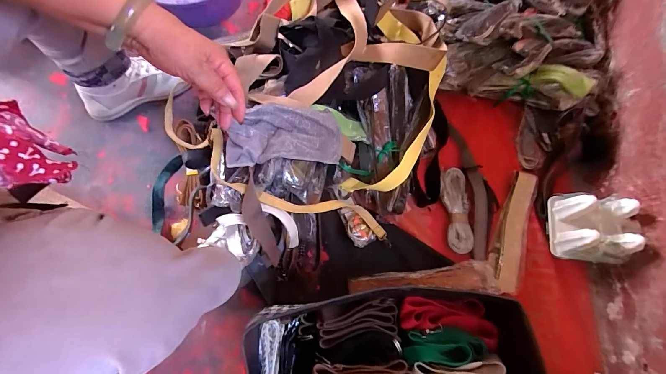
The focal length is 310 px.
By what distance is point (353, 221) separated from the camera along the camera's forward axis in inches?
24.36

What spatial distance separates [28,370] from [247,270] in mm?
420

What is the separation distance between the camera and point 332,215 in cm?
63.8

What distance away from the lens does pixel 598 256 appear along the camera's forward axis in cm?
58.2

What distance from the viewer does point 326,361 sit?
50.8 centimetres

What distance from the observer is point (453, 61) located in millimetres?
641

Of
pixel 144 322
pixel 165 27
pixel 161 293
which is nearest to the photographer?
pixel 144 322

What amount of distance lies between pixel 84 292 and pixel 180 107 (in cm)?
61.4

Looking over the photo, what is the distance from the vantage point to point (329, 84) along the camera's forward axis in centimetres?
54.0

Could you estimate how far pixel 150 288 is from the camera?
0.224 meters

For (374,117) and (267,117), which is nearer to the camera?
(267,117)

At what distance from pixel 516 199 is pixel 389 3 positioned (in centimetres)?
47.4

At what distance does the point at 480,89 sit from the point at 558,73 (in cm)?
14.1

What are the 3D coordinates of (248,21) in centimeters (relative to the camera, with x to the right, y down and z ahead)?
(-21.4, -41.9, 79.4)

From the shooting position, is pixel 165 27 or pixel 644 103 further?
pixel 644 103

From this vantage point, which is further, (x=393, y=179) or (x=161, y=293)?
(x=393, y=179)

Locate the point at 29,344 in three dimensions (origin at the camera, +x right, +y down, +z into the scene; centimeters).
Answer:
(-15.6, 8.1, 16.3)

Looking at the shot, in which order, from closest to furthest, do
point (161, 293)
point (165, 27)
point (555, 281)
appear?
point (161, 293) → point (165, 27) → point (555, 281)

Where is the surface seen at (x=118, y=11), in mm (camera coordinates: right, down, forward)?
(-209, -171, 307)

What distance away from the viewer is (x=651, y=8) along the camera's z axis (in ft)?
1.938

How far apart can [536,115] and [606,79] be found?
6.04 inches

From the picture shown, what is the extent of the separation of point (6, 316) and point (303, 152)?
392mm

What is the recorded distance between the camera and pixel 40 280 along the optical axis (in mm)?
171
